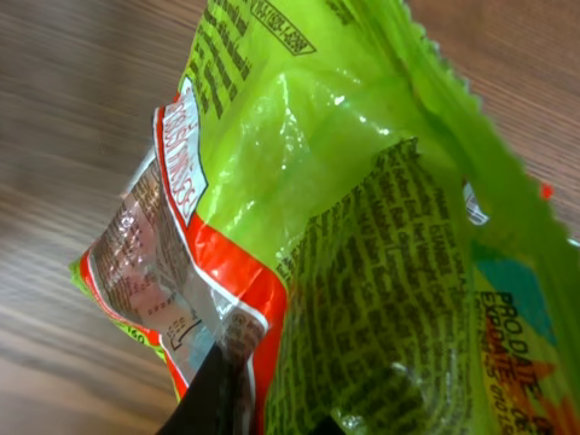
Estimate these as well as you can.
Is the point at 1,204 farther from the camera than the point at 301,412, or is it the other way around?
the point at 1,204

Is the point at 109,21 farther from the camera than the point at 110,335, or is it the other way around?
the point at 110,335

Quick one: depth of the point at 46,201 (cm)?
22.5 centimetres

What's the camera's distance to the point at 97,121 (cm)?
21.5 centimetres

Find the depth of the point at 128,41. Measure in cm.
20.6 centimetres

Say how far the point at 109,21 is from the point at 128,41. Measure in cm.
1.4 centimetres

